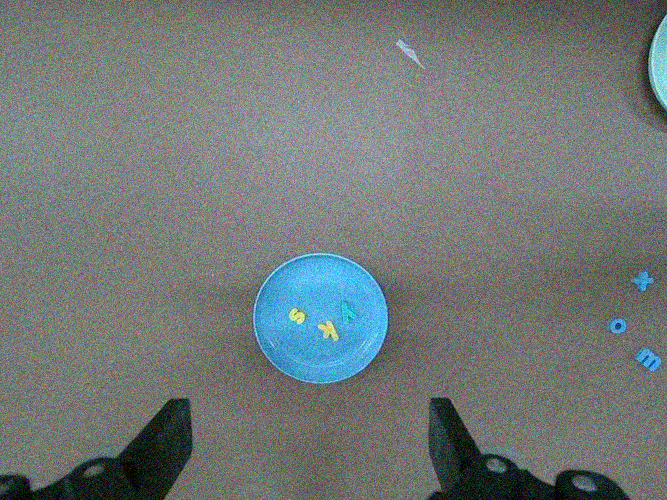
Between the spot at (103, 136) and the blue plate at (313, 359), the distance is 448 mm.
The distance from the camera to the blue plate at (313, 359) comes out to 617 mm.
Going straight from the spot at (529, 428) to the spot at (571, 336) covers 163 mm.
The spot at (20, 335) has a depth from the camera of 614 mm.
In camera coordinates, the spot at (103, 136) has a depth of 577 mm.
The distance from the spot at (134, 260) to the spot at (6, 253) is 190 mm.
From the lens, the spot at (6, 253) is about 597 mm away.
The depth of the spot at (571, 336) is 628 mm.
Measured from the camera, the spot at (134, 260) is 602 mm away.
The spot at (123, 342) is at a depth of 618 mm.
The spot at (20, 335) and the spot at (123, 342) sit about 157 mm from each other.
